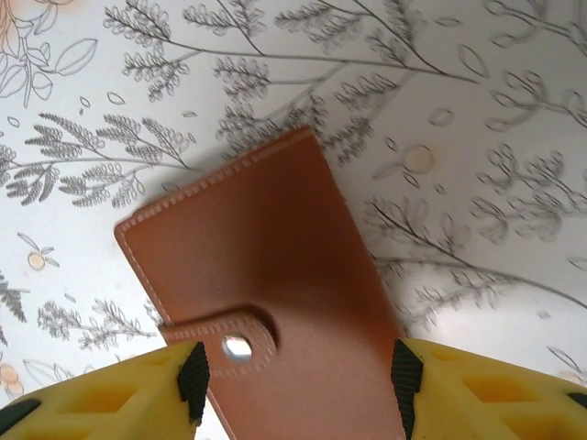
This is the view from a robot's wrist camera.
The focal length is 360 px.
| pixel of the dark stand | Dark stand not visible. |
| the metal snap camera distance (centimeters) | 12 |
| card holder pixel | column 267, row 257 |
